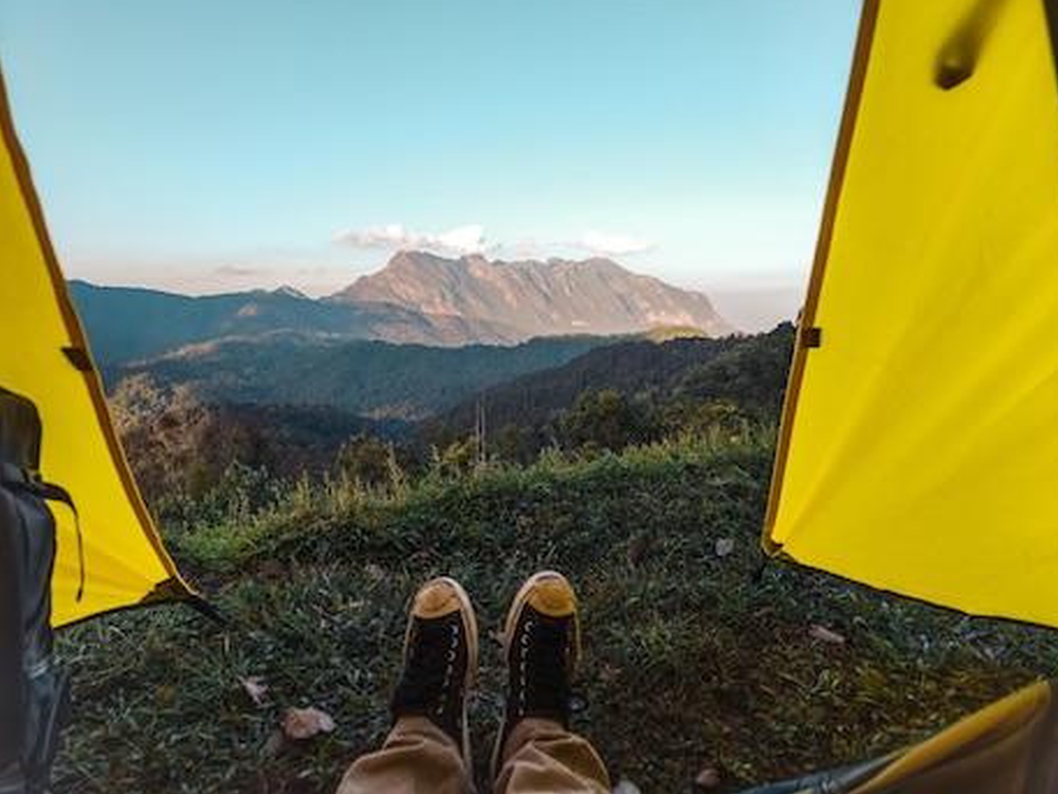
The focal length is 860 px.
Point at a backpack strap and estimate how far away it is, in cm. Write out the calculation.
Location: (56, 498)
Endpoints: (35, 473), (82, 598)
Apparent span = sqrt((82 - 35)^2 + (598 - 473)^2) = 134 px
True span: about 12.8 cm
Depth = focal length * true span / apparent span = 860 * 12.8 / 134 = 82.1 cm
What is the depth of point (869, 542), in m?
1.02
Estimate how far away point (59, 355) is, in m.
0.93
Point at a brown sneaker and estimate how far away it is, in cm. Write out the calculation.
Location: (540, 653)
Endpoints: (494, 778), (554, 572)
Apparent span = sqrt((554 - 494)^2 + (778 - 572)^2) = 215 px
True span: about 24.2 cm
Depth = focal length * true span / apparent span = 860 * 24.2 / 215 = 96.8 cm
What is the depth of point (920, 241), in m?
0.93
